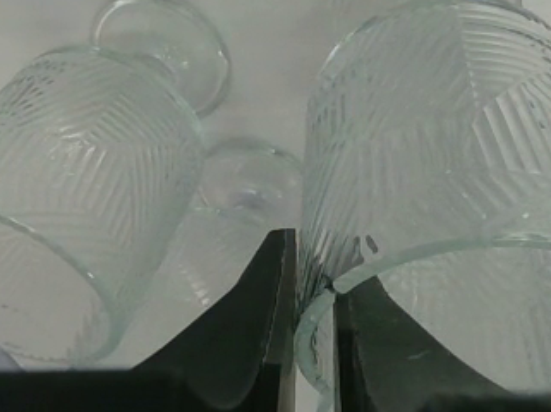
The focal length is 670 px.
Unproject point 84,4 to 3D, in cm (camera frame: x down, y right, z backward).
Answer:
(-7.5, -7.0, -24.7)

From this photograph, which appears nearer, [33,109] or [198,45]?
[33,109]

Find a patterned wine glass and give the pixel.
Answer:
[472, 169]

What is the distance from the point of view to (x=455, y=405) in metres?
0.039

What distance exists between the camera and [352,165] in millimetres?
133

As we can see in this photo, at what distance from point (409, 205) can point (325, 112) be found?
0.144ft

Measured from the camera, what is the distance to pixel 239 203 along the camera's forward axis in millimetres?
291

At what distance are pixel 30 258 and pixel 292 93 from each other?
111mm

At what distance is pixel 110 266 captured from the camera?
17.1 centimetres

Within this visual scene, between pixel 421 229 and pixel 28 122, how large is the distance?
119 millimetres

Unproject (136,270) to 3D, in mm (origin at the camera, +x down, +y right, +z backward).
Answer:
(17, -37, -181)

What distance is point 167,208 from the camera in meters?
0.199

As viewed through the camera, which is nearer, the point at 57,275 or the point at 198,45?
the point at 57,275

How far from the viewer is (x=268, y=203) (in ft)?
0.931

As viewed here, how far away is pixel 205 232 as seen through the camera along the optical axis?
1.034 ft

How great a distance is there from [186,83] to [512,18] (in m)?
0.132

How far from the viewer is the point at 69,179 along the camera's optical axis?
173mm
